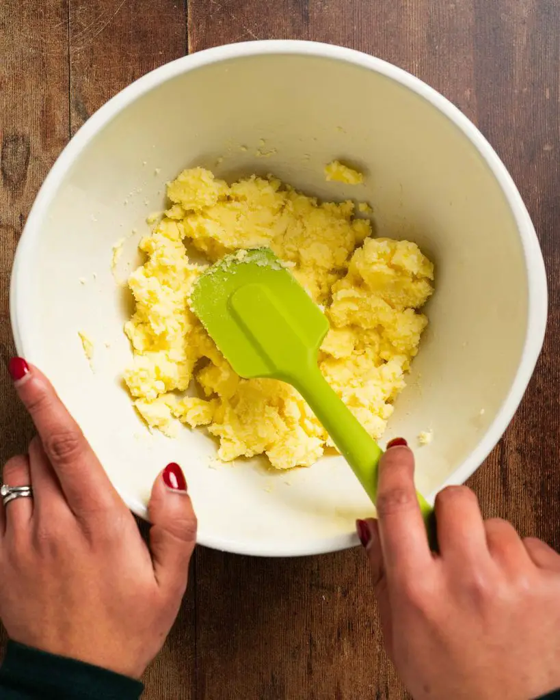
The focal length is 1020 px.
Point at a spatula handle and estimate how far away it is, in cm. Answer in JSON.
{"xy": [349, 435], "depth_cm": 47.9}
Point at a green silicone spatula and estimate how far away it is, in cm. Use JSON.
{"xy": [281, 344], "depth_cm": 51.4}
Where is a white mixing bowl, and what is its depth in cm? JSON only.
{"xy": [301, 142], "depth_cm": 53.7}
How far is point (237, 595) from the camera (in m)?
0.560
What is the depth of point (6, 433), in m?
0.557
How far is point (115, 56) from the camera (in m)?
0.567
